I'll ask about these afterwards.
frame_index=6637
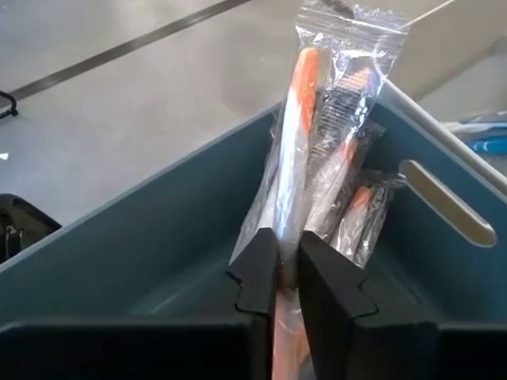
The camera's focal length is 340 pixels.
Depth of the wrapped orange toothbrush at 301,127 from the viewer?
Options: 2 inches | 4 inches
4 inches
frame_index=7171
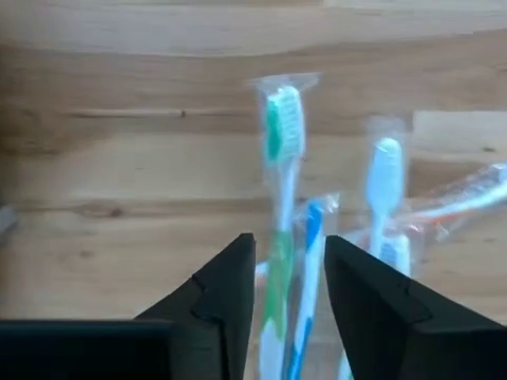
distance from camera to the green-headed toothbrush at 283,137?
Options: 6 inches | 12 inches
6 inches
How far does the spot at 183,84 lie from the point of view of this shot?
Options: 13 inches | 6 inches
6 inches
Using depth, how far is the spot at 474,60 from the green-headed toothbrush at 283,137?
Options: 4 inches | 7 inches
4 inches
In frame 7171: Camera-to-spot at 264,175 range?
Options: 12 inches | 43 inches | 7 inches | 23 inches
7 inches
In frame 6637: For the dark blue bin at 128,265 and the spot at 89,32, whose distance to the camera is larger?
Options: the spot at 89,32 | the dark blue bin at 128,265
the spot at 89,32
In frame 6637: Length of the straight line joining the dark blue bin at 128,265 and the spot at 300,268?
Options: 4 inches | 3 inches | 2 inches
4 inches
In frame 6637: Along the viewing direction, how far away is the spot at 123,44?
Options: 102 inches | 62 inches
62 inches
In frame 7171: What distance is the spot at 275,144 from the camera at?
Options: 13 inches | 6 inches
6 inches
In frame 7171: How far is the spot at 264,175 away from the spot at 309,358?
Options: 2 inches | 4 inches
4 inches
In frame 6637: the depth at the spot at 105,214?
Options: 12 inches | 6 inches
6 inches
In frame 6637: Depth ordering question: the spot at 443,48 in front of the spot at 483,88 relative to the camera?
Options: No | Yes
Yes
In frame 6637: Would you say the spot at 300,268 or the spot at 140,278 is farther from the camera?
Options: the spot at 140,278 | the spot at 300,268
the spot at 140,278
